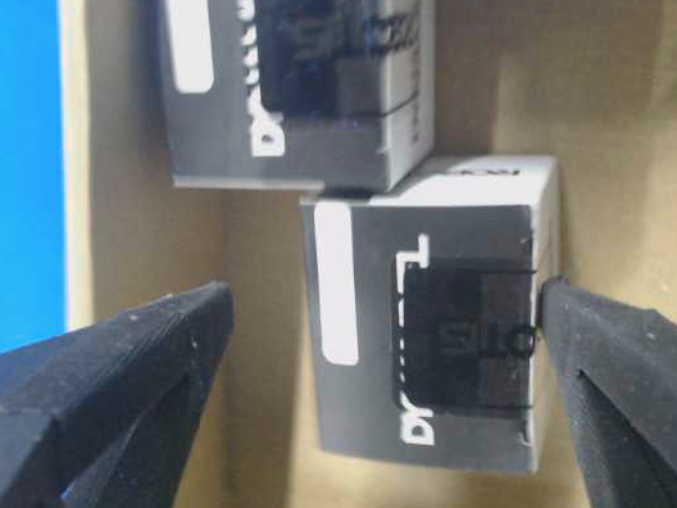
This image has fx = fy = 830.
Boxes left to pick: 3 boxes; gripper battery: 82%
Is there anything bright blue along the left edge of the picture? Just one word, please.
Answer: Yes
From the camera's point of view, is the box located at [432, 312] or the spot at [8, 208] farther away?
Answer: spot at [8, 208]
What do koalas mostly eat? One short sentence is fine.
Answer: Koalas mostly eat eucalyptus leaves.
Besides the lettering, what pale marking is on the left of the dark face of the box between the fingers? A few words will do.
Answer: A white stripe with rounded corners
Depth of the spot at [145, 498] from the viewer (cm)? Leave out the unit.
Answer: 12.1
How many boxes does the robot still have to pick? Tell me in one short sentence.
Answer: The robot still has 3 boxes left to pick.
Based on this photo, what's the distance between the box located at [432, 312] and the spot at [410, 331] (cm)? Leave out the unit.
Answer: 0.7
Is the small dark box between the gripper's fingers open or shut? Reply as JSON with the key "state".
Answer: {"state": "shut"}
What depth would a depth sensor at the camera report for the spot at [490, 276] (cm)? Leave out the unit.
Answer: 16.1
